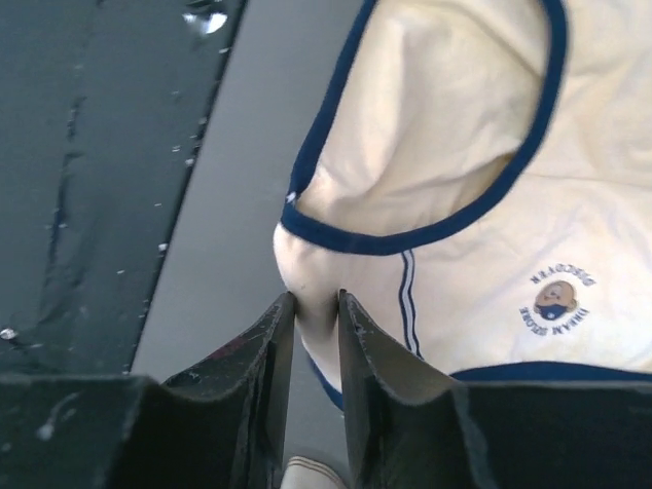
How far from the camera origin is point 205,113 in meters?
0.20

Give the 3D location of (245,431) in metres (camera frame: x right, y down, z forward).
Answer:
(-0.016, 0.036, 0.078)

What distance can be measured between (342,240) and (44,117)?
163 millimetres

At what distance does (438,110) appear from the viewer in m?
0.18

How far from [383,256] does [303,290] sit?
5.0cm

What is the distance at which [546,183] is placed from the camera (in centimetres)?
18.6

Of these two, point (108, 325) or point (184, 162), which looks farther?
point (108, 325)

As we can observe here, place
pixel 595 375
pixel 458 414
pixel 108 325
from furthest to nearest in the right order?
pixel 108 325 > pixel 595 375 > pixel 458 414

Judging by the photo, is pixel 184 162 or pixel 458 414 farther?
pixel 184 162

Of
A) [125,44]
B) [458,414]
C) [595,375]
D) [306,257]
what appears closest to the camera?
[458,414]

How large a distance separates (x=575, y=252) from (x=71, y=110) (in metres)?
0.26

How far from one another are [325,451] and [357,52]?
0.822 ft

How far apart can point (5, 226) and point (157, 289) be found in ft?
0.30

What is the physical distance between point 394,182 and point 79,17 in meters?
0.16

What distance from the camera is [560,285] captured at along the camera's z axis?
0.658 ft

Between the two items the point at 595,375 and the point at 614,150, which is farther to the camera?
the point at 595,375

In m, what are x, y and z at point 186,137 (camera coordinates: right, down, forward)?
(-0.070, -0.054, 0.203)

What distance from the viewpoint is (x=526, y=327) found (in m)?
0.21

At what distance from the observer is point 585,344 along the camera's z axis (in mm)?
210

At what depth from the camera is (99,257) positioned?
233 millimetres

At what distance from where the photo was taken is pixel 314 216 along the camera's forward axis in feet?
0.56

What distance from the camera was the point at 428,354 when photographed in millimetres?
215

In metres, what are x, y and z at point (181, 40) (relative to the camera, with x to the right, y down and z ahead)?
(-0.067, -0.094, 0.185)
